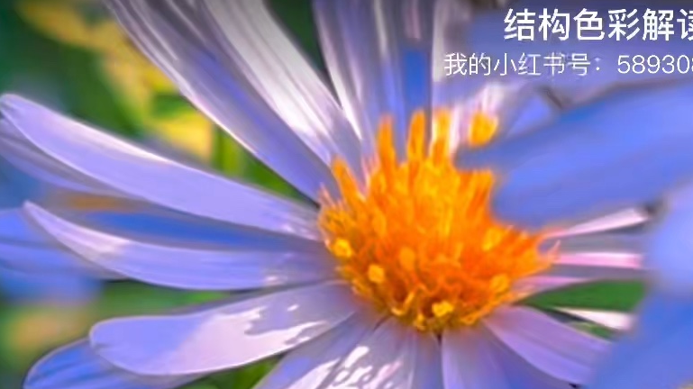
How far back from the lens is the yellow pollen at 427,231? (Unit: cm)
14.4 centimetres.
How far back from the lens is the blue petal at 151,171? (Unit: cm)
14.3 centimetres.
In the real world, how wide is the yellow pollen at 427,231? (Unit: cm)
It measures about 1.1 centimetres.
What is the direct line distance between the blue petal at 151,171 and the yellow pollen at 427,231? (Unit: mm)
Estimated: 14 millimetres.
